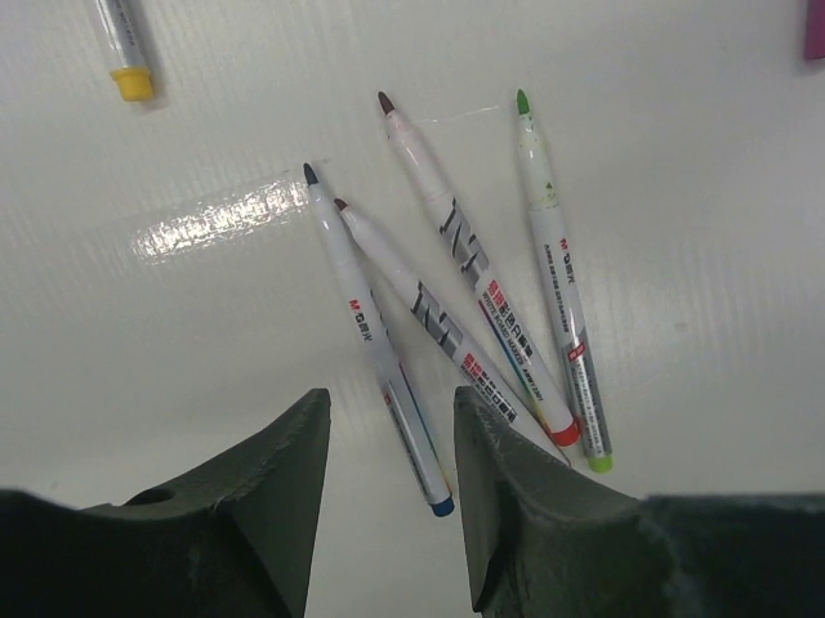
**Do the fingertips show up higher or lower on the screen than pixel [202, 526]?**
In the picture, the fingertips appear higher than pixel [202, 526].

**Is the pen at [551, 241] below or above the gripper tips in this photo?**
In the photo, the pen at [551, 241] is above the gripper tips.

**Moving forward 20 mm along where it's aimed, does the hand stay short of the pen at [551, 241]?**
yep

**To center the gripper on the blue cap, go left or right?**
For the blue cap, it's right.

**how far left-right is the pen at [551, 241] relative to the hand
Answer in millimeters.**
Best guess: 50 mm right.

